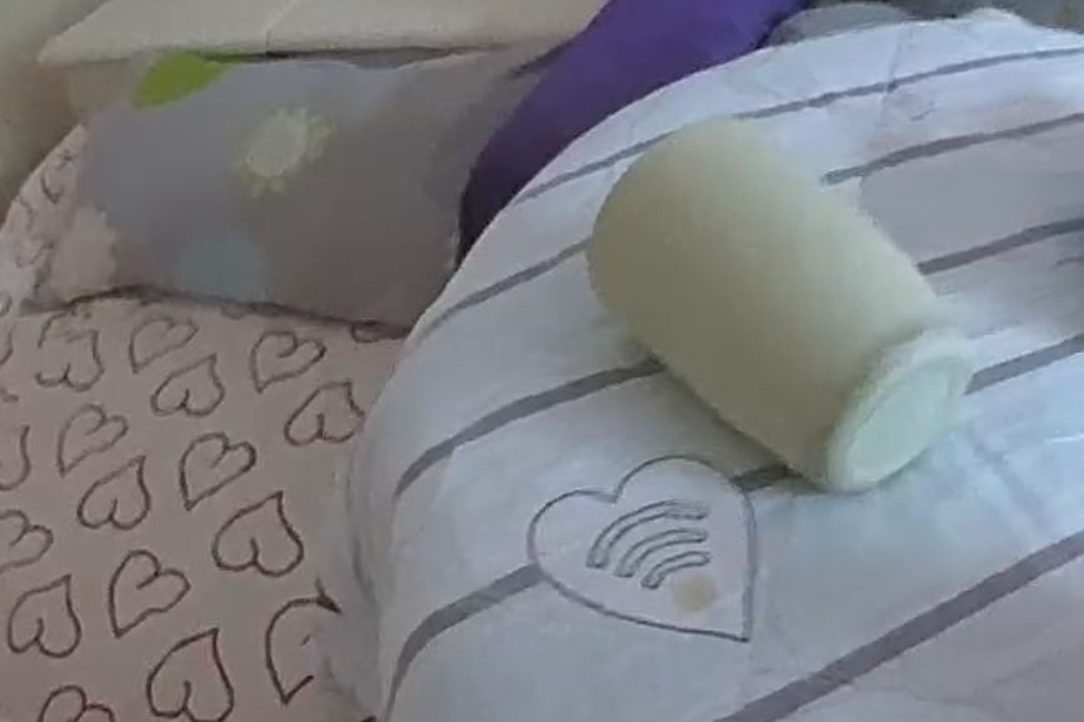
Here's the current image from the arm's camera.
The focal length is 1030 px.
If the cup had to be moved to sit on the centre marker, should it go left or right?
left
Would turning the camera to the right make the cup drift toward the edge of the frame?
no
